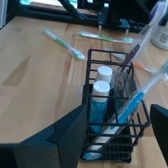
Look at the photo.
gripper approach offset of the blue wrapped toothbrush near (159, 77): 67 mm
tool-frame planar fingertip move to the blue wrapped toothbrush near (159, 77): right 50 mm, up 3 mm
